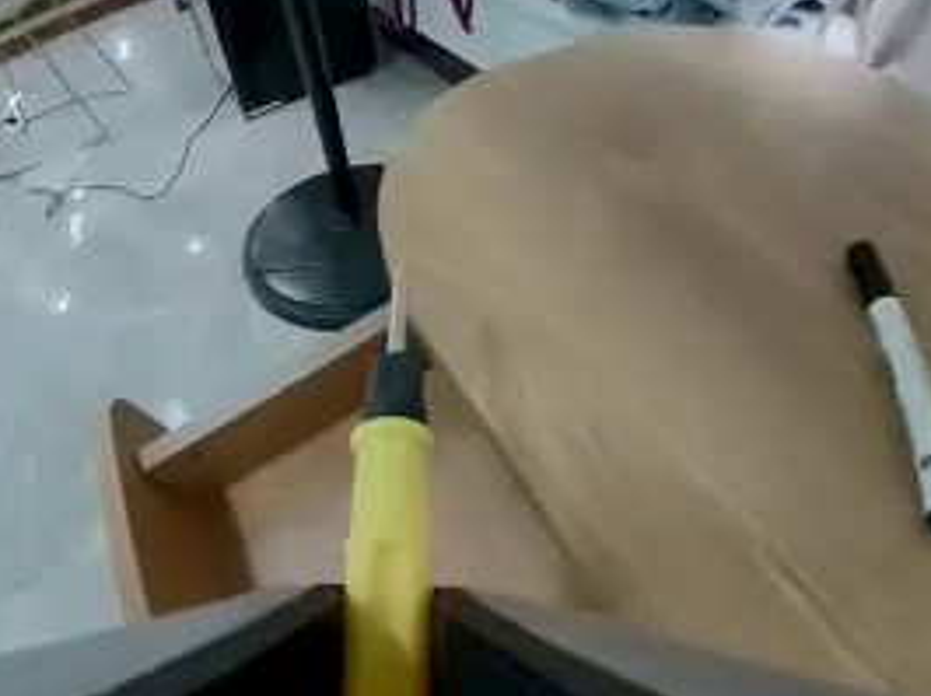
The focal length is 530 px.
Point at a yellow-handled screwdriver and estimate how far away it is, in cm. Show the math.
Location: (386, 599)
Edges: (345, 589), (433, 592)
Size in the image = √((433 − 345)² + (592 − 589)²) = 88 px
Actual size ≈ 1.9 cm
Depth = focal length × actual size ÷ size in the image = 530 × 1.9 ÷ 88 = 11.4 cm
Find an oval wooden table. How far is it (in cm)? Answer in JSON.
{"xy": [687, 323], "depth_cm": 20.9}
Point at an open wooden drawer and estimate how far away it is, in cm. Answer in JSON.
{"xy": [267, 466], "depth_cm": 32.4}
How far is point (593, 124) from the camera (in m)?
0.31
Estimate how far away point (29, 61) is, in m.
2.07
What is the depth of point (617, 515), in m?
0.17
